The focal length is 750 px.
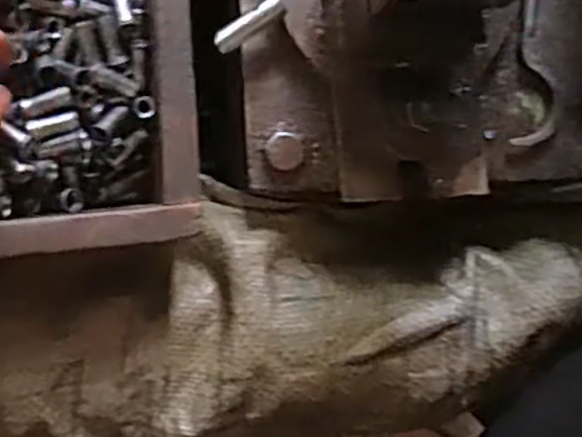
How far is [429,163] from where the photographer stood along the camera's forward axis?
38.8 cm

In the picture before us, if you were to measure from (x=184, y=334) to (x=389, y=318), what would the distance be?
107 mm

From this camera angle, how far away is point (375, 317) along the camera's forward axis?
0.41m

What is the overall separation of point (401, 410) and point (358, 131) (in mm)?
154

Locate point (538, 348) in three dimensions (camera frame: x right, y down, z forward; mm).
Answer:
(126, 65, 429)

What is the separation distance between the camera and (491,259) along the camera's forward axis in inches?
17.38

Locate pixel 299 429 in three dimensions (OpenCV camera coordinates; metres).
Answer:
(0.003, 0.119, 0.459)

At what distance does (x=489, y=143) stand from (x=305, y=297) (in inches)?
4.96

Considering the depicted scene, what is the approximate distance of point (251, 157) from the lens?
1.268 ft

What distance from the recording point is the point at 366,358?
0.41 meters

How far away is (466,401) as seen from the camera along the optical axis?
43.1cm

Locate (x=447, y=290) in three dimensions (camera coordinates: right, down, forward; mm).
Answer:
(82, 37, 430)

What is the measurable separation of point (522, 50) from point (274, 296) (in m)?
0.18

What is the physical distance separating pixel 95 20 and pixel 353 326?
20.5cm

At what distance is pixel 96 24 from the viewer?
0.36 metres

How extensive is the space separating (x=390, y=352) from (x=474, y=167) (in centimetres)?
10.5

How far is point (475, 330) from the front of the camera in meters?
0.43

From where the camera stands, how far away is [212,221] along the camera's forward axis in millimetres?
409

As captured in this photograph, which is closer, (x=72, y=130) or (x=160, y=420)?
(x=72, y=130)

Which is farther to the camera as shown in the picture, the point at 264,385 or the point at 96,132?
the point at 264,385

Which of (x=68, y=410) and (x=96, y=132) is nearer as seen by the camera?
(x=96, y=132)
